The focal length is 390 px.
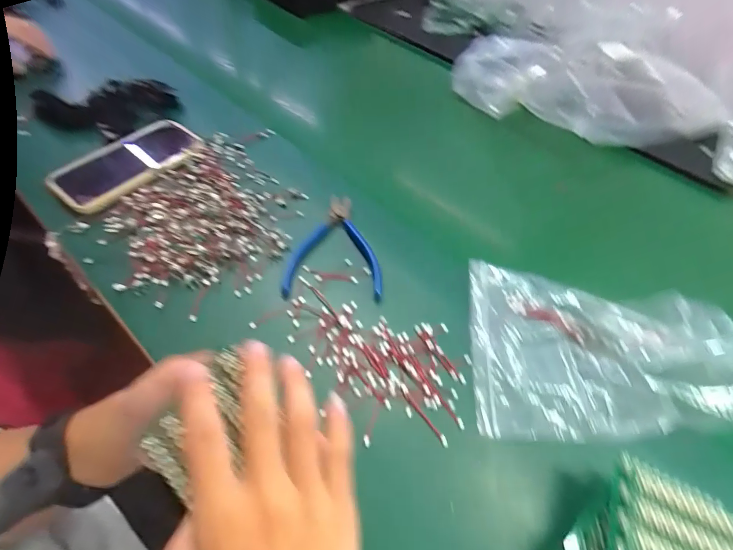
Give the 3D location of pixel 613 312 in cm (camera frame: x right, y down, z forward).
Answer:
(22.3, 3.4, 35.1)

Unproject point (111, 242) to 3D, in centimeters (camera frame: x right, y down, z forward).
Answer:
(-28.1, -3.6, 42.8)

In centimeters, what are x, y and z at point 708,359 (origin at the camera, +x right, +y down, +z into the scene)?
(27.0, 6.6, 30.6)

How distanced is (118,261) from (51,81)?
0.444 m

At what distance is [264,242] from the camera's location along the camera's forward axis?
0.433 m

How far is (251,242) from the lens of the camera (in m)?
0.431

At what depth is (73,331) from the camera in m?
0.728

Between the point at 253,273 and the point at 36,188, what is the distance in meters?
0.388

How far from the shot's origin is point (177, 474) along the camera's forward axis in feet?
0.773

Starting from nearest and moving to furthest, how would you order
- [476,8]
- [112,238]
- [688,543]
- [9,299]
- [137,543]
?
[688,543], [137,543], [112,238], [9,299], [476,8]

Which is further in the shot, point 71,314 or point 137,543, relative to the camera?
point 71,314

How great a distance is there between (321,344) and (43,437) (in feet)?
0.742

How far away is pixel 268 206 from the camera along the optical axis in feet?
1.549

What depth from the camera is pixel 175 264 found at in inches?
15.89

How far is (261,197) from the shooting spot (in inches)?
18.44

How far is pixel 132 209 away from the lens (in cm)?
44.7

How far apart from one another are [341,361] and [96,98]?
0.527m

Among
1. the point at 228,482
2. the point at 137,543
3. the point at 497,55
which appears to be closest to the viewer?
the point at 228,482

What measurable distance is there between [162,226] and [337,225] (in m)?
0.198

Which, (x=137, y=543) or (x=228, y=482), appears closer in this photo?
(x=228, y=482)

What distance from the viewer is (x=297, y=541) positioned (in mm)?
178

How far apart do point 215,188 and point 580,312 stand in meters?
0.427

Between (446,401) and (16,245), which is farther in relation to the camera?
(16,245)
